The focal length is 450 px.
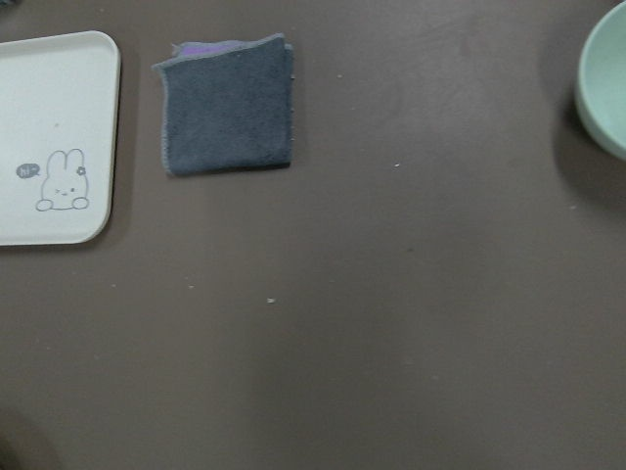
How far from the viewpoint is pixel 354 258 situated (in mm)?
393

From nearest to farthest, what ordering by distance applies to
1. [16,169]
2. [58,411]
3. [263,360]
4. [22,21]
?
[263,360]
[58,411]
[16,169]
[22,21]

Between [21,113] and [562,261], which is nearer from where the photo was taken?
[562,261]

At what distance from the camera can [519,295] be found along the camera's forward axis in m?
0.363

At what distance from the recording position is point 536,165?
1.232 ft

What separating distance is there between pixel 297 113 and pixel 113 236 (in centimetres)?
21.5

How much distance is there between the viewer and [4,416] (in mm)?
435

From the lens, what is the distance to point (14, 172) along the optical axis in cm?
47.2

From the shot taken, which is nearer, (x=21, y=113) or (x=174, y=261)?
(x=174, y=261)

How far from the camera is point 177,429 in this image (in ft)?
1.312

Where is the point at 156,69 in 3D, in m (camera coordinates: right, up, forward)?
(-0.158, 0.164, 0.450)

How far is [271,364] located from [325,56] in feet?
0.943

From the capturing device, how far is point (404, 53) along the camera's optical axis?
41.3cm

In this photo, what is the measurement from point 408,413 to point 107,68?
0.441 meters

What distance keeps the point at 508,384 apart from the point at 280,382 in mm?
185

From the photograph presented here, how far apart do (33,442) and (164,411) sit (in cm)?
13.8

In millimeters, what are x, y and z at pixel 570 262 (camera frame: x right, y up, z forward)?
(204, -23, 359)

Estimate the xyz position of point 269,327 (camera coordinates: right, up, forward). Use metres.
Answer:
(-0.039, -0.083, 0.398)

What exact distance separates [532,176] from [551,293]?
0.096 meters

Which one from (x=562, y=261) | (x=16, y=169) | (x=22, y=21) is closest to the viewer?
(x=562, y=261)

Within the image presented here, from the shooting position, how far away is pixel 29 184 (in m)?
0.466

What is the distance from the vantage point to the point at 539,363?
352 millimetres

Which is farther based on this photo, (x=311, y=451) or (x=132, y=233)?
(x=132, y=233)
